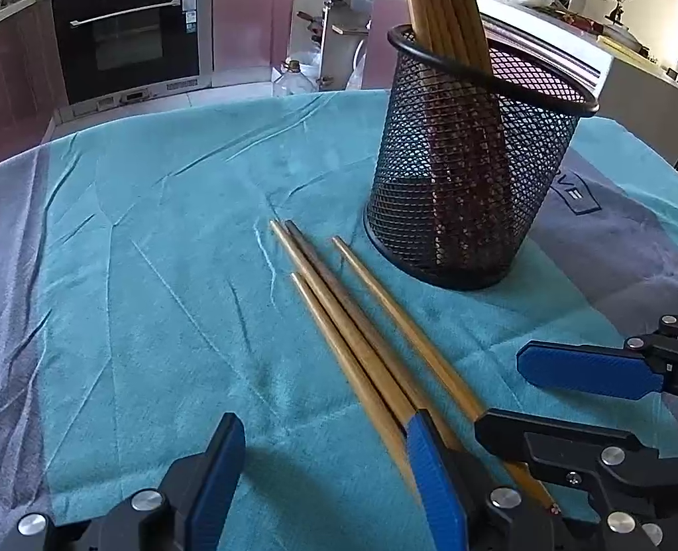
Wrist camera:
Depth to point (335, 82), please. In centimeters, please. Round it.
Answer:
Its depth is about 165 cm.
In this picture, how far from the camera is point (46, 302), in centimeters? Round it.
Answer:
I'd estimate 15 cm.
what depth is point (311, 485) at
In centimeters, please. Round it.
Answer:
Maybe 11 cm.
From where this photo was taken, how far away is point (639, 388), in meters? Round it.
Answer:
0.12 m or so.
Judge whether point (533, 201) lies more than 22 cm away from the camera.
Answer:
No.
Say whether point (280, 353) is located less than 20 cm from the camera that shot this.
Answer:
Yes.
